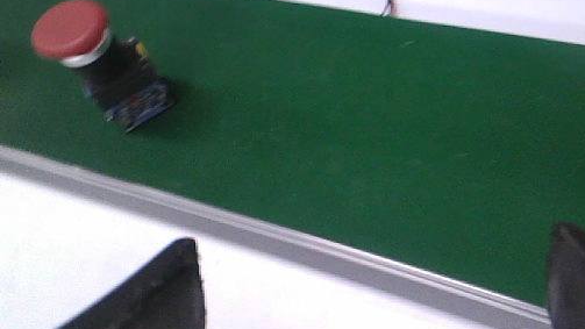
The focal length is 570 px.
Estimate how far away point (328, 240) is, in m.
0.282
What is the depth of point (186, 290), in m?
0.099
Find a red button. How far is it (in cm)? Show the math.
Pixel: (71, 27)
Edges: (31, 36), (107, 21)
Size in pixels = sqrt((107 - 31)^2 + (36 - 21)^2) = 77 px
Physical size: about 3.6 cm
Distance from the camera = focal length * physical size / size in pixels = 570 * 3.6 / 77 = 26.6 cm
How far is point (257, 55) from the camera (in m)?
0.349
